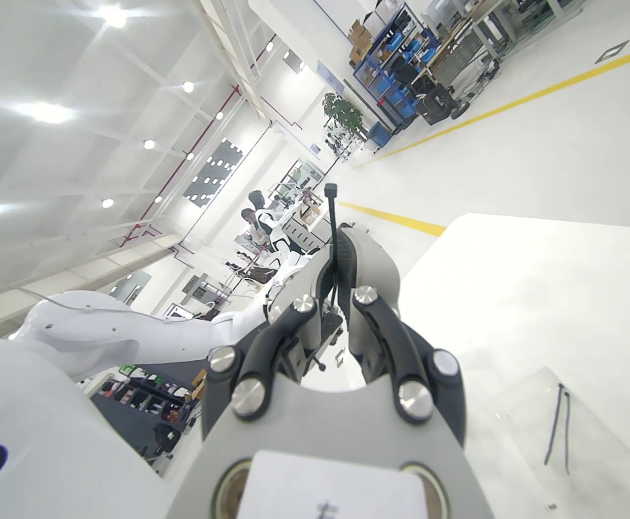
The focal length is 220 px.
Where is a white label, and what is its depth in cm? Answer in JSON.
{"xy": [285, 485], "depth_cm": 4.4}
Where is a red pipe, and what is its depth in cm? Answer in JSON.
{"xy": [235, 89], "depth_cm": 637.2}
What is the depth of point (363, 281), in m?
0.10
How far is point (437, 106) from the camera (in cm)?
325.8
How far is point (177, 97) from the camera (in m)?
4.92
